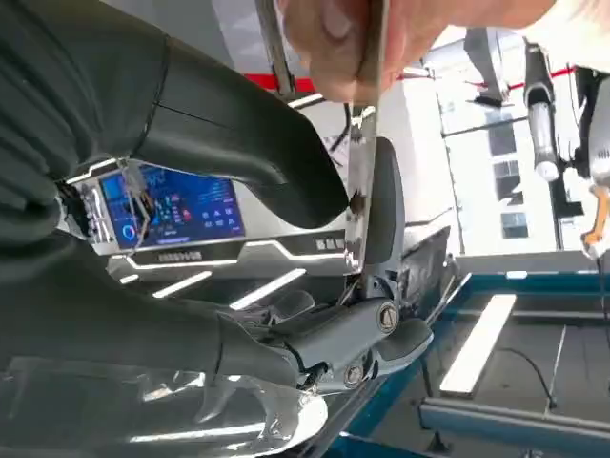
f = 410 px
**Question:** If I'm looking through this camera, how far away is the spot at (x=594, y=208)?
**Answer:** 4.8 ft

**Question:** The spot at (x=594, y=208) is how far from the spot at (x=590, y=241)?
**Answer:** 0.4 ft

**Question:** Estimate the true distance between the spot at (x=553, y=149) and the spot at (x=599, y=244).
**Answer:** 1.4 ft

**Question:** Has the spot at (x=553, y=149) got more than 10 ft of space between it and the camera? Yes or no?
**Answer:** no

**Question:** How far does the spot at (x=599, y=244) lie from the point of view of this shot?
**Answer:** 4.9 ft

